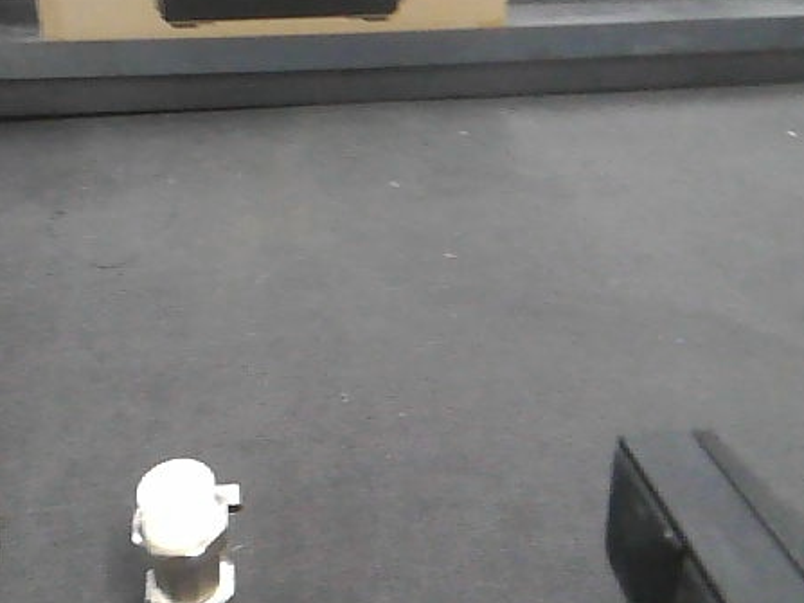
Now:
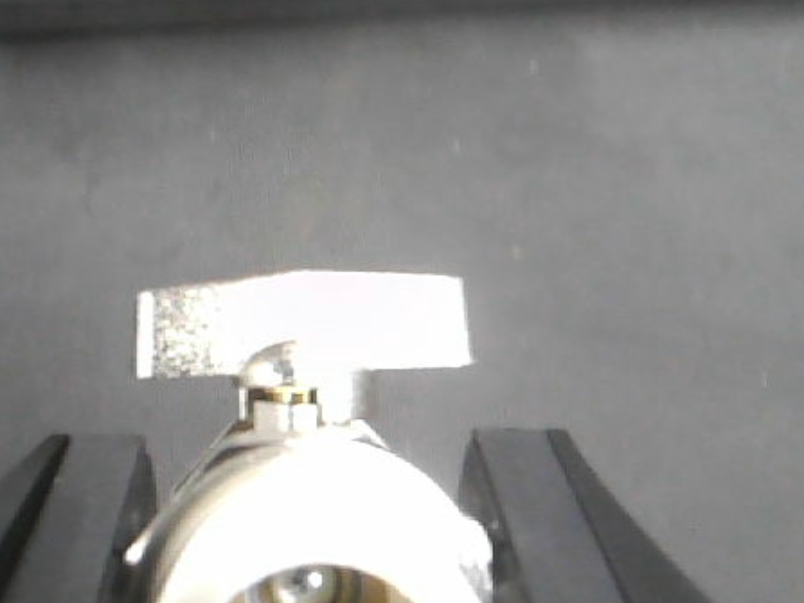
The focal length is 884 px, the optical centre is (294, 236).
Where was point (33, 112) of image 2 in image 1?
[7, 169]
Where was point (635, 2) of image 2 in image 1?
[550, 87]
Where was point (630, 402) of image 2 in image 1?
[556, 358]
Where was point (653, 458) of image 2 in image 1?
[580, 399]
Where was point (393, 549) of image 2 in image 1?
out of view
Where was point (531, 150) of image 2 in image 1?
[461, 187]
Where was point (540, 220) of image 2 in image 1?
[470, 233]
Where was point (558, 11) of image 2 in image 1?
[483, 95]
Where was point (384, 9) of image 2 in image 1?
[328, 92]
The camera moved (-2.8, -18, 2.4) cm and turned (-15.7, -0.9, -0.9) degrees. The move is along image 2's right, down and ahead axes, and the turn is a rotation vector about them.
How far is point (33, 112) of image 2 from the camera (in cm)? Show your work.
In image 1: (7, 169)
Lens distortion: small
With the camera's turn undone = (7, 169) rotated by (15.7, 0.9, 0.9) degrees = (8, -90)
Shift in y = -90 − 112 = -202 px
Pixels from centre = -90 − 236 = -326 px
Depth = (focal length × move down − pixels from centre × move ahead) ÷ shift = (884 × (-18) − (-326) × 2.4) ÷ (-202) = (-15912 − (-782.4)) ÷ (-202) = -15129.6 ÷ (-202) = 74.9 cm
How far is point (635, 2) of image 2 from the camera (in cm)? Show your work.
In image 1: (550, 87)
Lens distortion: small
With the camera's turn undone = (550, 87) rotated by (15.7, 0.9, 0.9) degrees = (594, -178)
Shift in y = -178 − 2 = -180 px
Pixels from centre = -178 − 236 = -414 px
Depth = (focal length × move down − pixels from centre × move ahead) ÷ shift = (884 × (-18) − (-414) × 2.4) ÷ (-180) = (-15912 − (-993.6)) ÷ (-180) = -14918.4 ÷ (-180) = 82.9 cm
